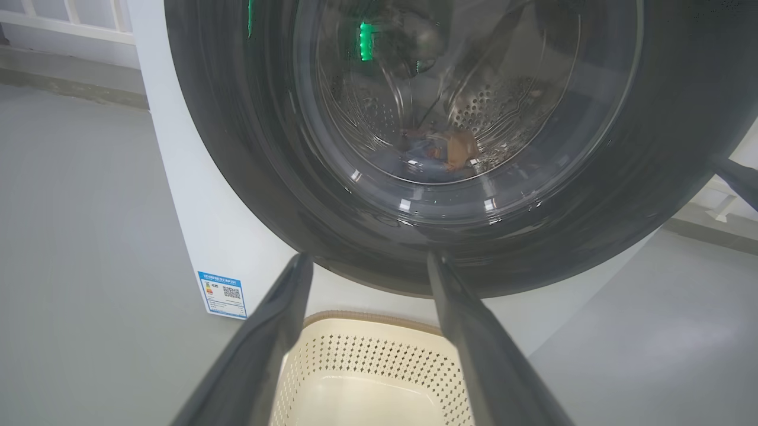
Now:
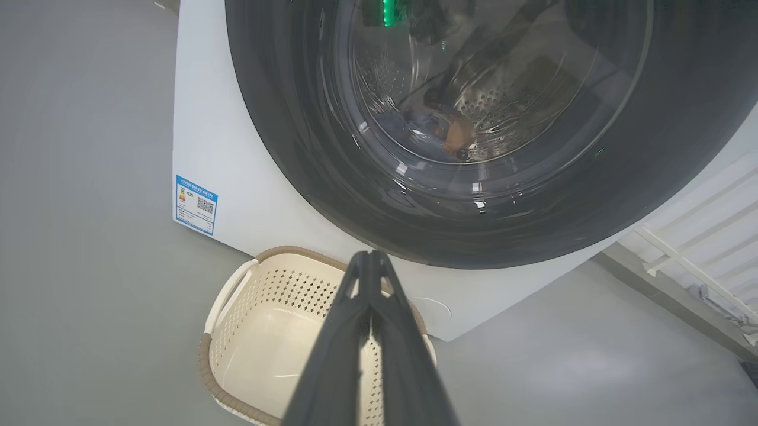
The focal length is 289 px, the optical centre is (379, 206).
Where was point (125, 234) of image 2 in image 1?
[164, 338]
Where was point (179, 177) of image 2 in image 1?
[200, 273]
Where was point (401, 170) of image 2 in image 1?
[405, 207]
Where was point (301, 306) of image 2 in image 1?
[349, 368]
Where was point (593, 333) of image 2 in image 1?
[679, 308]
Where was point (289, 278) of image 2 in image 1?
[329, 343]
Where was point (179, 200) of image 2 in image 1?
[207, 294]
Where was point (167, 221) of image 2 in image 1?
[202, 315]
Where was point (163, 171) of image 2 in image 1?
[189, 265]
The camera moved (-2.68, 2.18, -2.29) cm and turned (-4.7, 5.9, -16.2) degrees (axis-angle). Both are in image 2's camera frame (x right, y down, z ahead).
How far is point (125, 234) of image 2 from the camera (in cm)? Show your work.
In image 1: (164, 338)
Lens distortion: too large to triangulate
Estimated depth ≈ 45.6 cm
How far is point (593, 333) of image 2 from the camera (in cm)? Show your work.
In image 1: (679, 308)
Lens distortion: too large to triangulate
Estimated depth ≈ 88.0 cm
